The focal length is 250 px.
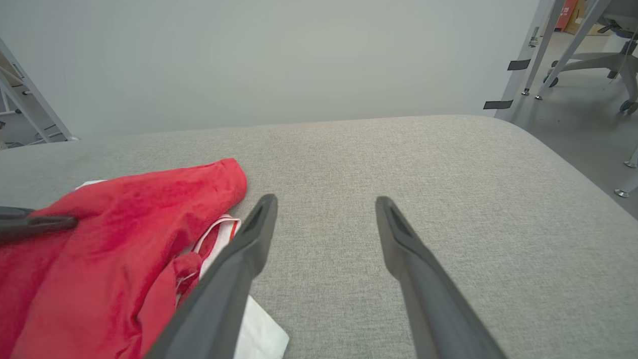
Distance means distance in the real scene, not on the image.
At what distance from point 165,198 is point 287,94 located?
43.2cm

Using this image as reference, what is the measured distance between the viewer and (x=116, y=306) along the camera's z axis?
0.511 feet

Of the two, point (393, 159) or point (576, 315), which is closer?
point (576, 315)

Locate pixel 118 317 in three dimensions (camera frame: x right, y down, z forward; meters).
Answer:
(-0.128, 0.089, 0.152)

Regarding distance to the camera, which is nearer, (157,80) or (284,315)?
(284,315)

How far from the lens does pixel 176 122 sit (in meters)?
0.655

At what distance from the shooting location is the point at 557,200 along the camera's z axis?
0.254 meters

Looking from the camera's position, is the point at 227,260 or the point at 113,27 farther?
the point at 113,27

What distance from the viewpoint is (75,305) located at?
157 millimetres

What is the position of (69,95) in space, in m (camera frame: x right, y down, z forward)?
(-0.647, -0.220, 0.608)

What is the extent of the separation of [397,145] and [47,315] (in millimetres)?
370

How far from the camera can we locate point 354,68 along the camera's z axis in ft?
1.817

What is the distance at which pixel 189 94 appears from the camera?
23.66 inches

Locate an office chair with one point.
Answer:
(600, 64)

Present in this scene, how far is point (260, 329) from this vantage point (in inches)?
6.37

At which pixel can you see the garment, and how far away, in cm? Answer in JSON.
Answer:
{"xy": [110, 241], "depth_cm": 19.8}

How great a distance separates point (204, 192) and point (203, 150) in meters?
0.130

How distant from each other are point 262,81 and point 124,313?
0.529 m

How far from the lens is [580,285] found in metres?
0.183
